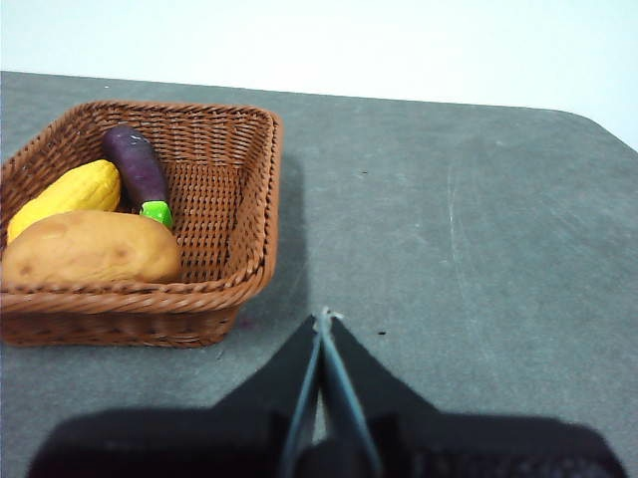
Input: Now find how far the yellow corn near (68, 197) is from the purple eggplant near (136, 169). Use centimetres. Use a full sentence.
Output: The direct distance between the purple eggplant near (136, 169) and the yellow corn near (68, 197) works out to 6.6 centimetres.
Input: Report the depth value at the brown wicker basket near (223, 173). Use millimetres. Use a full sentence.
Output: The depth of the brown wicker basket near (223, 173) is 442 millimetres.
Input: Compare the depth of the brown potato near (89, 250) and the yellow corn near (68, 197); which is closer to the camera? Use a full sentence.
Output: The brown potato near (89, 250) and the yellow corn near (68, 197) differ in depth, and the closer of them is the brown potato.
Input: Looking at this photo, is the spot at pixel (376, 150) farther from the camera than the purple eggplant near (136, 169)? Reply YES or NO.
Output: YES
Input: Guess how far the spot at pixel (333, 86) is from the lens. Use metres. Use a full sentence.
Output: The distance from the camera to the spot at pixel (333, 86) is 0.712 metres.
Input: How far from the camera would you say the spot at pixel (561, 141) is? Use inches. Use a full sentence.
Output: The distance between the lens and the spot at pixel (561, 141) is 24.2 inches.
